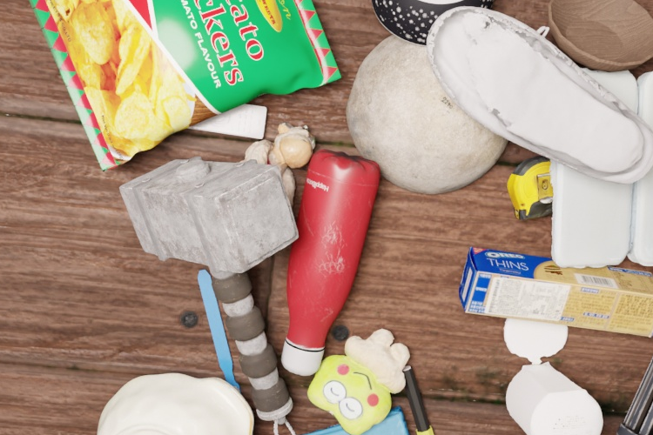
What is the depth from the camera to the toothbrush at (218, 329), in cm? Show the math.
Edges: (202, 269), (232, 386)
Actual span across the line of sight ≈ 13.1 cm
Span in the image = √((232 - 202)² + (386 - 269)²) = 121 px
Focal length ≈ 800 px
Distance = focal length · actual span / span in the image = 800 · 13.1 / 121 = 86.6 cm
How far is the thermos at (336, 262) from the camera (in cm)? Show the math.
Edges: (349, 155), (293, 374)
Actual span across the line of sight ≈ 23.5 cm
Span in the image = √((349 - 293)² + (374 - 155)²) = 226 px
Distance = focal length · actual span / span in the image = 800 · 23.5 / 226 = 83.2 cm
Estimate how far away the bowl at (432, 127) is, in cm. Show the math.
Edges: (364, 58), (471, 183)
Actual span across the line of sight ≈ 16.6 cm
Span in the image = √((471 - 364)² + (183 - 58)²) = 165 px
Distance = focal length · actual span / span in the image = 800 · 16.6 / 165 = 80.5 cm
